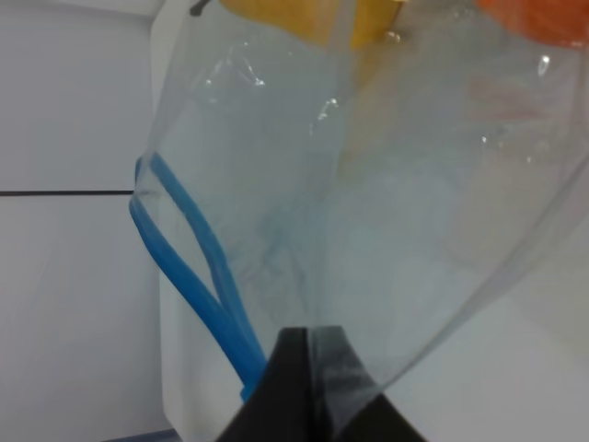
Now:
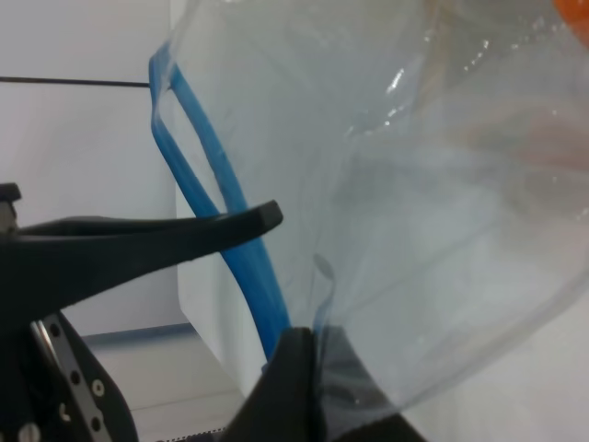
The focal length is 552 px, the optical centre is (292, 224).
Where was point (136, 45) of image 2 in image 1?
[118, 156]
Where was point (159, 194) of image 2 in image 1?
[141, 297]
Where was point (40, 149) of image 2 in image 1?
[23, 260]
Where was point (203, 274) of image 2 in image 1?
[186, 377]
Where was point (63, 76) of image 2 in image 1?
[46, 189]
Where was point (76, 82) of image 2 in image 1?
[60, 194]
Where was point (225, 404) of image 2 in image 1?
out of view
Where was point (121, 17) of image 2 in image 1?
[103, 132]
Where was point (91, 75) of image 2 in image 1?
[74, 187]
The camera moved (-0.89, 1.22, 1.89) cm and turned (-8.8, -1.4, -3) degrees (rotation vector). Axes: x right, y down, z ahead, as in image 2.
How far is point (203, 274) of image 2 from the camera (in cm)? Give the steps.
Match in image 1: (186, 377)
Lens distortion: small
Without the rotation = (186, 377) rotated by (8.8, 1.4, 3) degrees = (197, 283)
Shift in y = 283 - 274 = 9 px, too small to triangulate
Estimated depth ~ 67.4 cm
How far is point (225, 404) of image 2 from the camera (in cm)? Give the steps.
Match in image 1: out of view, so can't triangulate
Estimated depth ~ 102.7 cm
